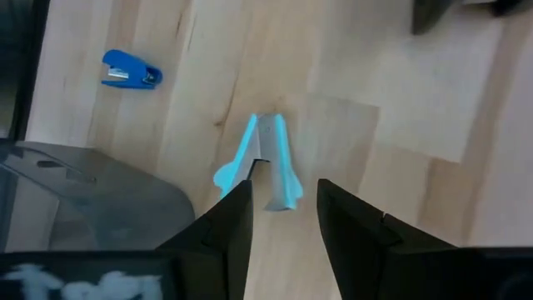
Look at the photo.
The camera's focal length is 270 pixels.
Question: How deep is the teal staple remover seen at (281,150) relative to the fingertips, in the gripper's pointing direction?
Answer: The teal staple remover seen at (281,150) is 4.9 centimetres ahead.

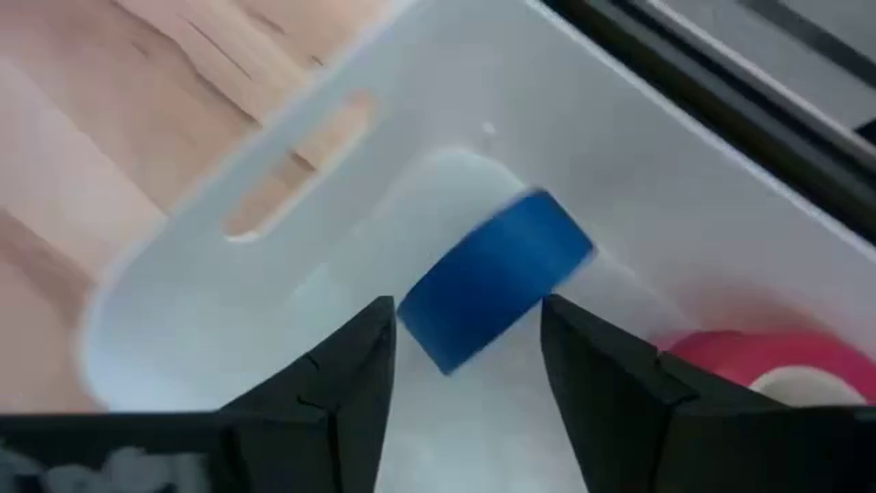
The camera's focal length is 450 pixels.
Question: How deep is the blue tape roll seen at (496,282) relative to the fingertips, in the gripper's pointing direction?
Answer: The blue tape roll seen at (496,282) is 0.6 centimetres ahead.

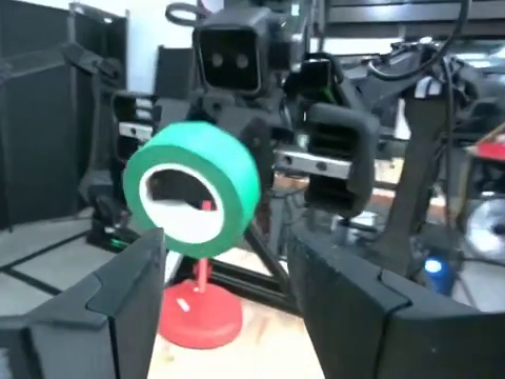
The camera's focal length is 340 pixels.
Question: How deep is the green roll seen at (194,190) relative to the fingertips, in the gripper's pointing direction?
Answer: The green roll seen at (194,190) is 6.6 centimetres ahead.

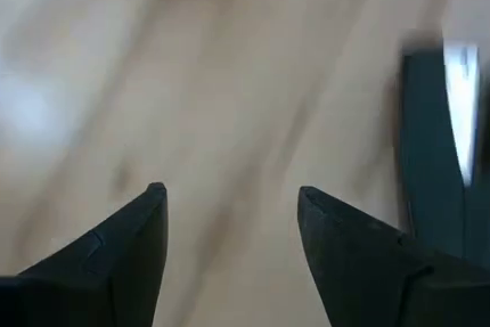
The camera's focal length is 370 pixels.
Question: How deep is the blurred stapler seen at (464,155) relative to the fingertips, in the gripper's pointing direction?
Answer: The blurred stapler seen at (464,155) is 4.6 centimetres ahead.

